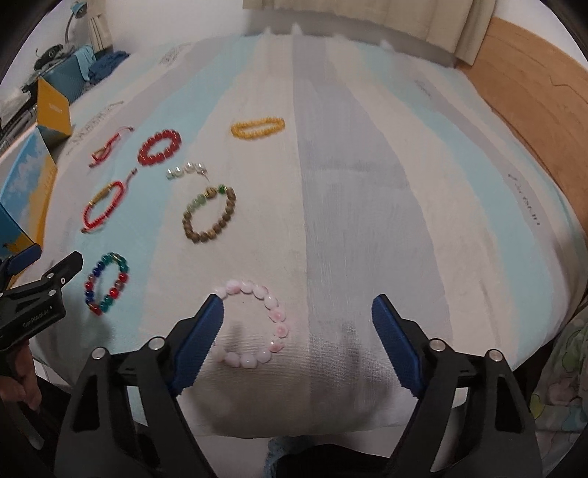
**Question:** Which is further into the scene, point (236,241) or point (194,350)?
**Answer:** Point (236,241).

**Question:** distance from camera to point (239,383)?
**Answer:** Approximately 6 inches.

**Question:** Point (125,174) — depth?
**Answer:** Approximately 9 inches.

**Question:** Checking: how far is point (125,174) from point (487,249)?
**Answer:** Approximately 20 inches.

**Question:** How far from the camera would you say point (399,263) is?
**Answer:** Approximately 8 inches.

**Question:** How far does point (399,263) sit from point (194,350)?
**Answer:** Approximately 8 inches.

**Question:** Give me the depth of point (487,249).
**Answer:** Approximately 9 inches.

